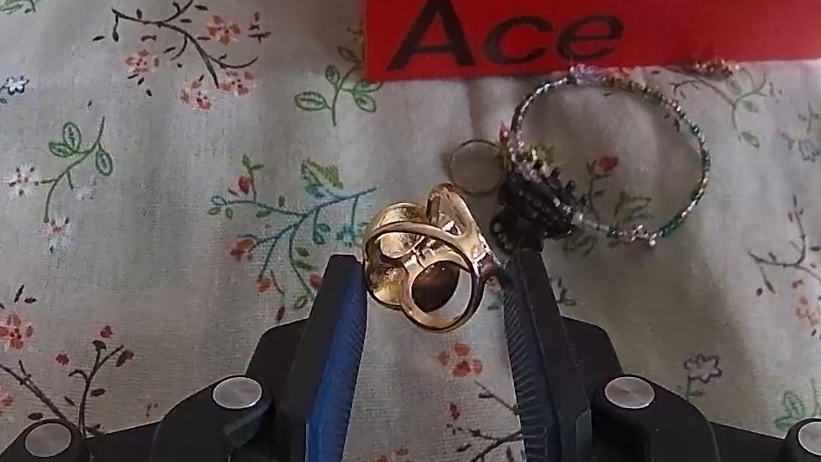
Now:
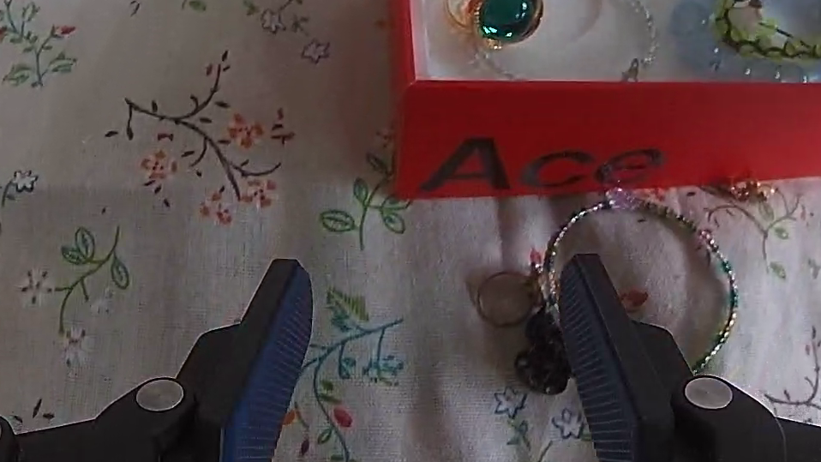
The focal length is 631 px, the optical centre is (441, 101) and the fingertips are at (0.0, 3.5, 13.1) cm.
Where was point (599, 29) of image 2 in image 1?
out of view
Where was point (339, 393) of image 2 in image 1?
[314, 259]
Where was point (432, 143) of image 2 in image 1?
[395, 6]
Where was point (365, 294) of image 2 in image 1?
[338, 164]
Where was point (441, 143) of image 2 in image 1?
[404, 6]
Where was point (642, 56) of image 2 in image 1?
out of view
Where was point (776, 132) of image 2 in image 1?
out of view
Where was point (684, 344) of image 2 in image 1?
[657, 204]
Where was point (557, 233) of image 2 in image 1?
[523, 102]
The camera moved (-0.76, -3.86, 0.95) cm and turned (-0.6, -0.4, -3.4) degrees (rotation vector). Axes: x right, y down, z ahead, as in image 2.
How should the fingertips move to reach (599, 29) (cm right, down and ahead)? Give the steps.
Same point in image 1: out of view, so can't triangulate
Depth by eye ≈ 18.8 cm
Right of the camera = (x - centre x) × depth / focal length = (599 - 441) × 18.8 / 631 = 4.7 cm
Down from the camera = (y - centre y) × depth / focal length = (29 - 101) × 18.8 / 631 = -2.1 cm
Offset = (right, down, depth) - fingertips = (4.7, -2.1, 18.8) - (0.0, 3.5, 13.1) = (4.7, -5.6, 5.7) cm
Would the fingertips close on that exact spot? no
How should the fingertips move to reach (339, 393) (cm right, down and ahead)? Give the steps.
Same point in image 1: (314, 259)
Lens distortion: too large to triangulate
Depth by eye ≈ 15.0 cm
Right of the camera ≈ -2.6 cm
Down from the camera ≈ 7.6 cm
Offset = (right, down, depth) - fingertips = (-2.6, 7.6, 15.0) - (0.0, 3.5, 13.1) = (-2.6, 4.1, 1.9) cm
Would the fingertips close on that exact spot? no
